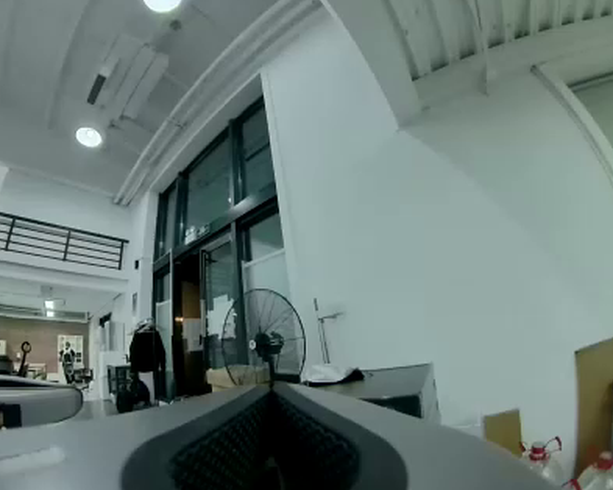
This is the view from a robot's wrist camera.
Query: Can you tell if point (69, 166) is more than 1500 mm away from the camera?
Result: yes
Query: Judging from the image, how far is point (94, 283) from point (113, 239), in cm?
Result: 118.8 cm
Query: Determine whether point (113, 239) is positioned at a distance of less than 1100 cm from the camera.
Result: yes
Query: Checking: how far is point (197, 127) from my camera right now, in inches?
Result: 146.8 in
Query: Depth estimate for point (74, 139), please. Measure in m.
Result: 3.320 m
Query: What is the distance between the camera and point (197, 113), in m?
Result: 3.595 m
